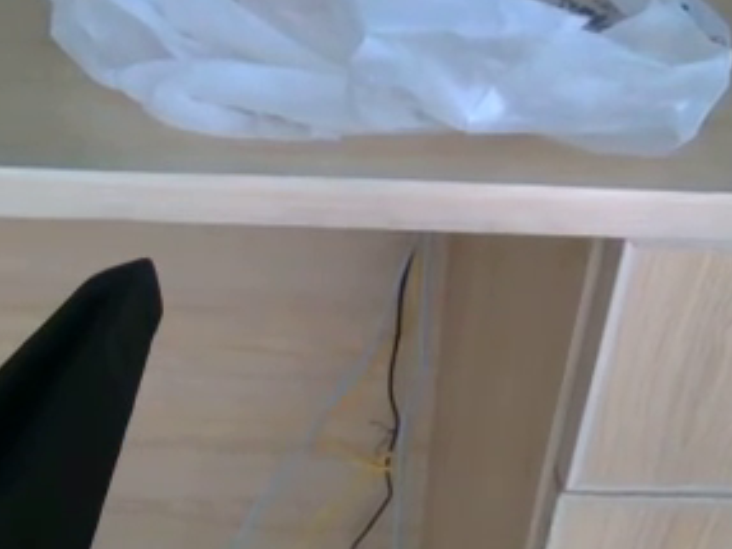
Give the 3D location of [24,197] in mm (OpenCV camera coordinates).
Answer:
(-105, -23, 262)

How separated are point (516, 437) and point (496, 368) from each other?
7.1 cm

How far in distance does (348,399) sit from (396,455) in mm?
92

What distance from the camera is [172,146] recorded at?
27.3cm

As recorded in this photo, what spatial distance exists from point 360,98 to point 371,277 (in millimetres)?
543

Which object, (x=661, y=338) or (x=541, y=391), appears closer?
(x=661, y=338)

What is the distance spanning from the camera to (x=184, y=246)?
0.800 metres

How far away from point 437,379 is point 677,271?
0.510 m

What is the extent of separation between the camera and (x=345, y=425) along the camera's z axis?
2.980 feet

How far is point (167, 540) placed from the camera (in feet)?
3.404

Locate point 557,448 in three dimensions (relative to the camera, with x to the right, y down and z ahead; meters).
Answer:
(0.083, 0.075, 0.346)

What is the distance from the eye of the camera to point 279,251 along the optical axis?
2.603ft

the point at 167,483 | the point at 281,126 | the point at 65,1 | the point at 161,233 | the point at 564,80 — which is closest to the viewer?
the point at 564,80

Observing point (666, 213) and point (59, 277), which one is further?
point (59, 277)

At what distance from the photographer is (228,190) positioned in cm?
25.9

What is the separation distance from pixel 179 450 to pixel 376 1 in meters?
0.806

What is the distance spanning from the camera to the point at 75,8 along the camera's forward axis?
1.070ft

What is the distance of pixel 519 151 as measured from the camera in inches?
10.86

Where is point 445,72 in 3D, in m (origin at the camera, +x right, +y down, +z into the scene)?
(0.023, -0.058, 0.240)

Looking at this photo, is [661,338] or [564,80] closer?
[564,80]

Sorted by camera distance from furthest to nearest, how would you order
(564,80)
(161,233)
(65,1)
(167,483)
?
1. (167,483)
2. (161,233)
3. (65,1)
4. (564,80)

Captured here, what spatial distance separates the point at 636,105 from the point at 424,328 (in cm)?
57.8

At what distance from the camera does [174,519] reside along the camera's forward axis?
101.6 cm
